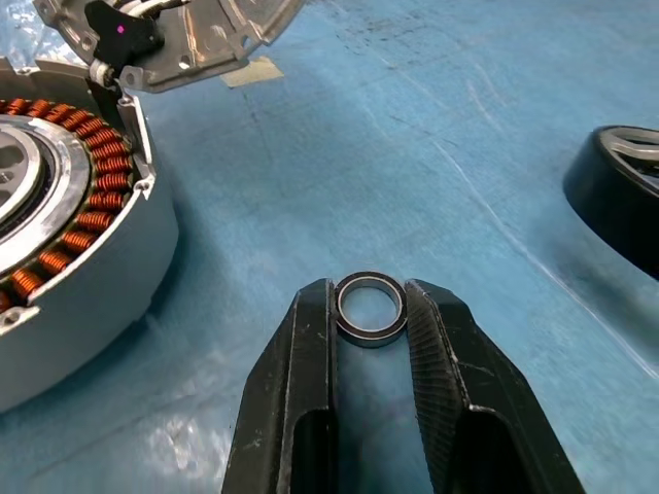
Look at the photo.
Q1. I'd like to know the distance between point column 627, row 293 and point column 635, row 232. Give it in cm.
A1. I get 3.1 cm.

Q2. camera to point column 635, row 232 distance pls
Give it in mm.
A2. 90 mm.

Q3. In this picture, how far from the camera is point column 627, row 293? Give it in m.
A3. Approximately 0.112 m.

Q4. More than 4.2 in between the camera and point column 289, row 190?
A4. yes

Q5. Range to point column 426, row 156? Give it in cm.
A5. The depth is 14.7 cm.

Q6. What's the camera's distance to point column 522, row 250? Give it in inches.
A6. Roughly 4.8 in from the viewpoint.

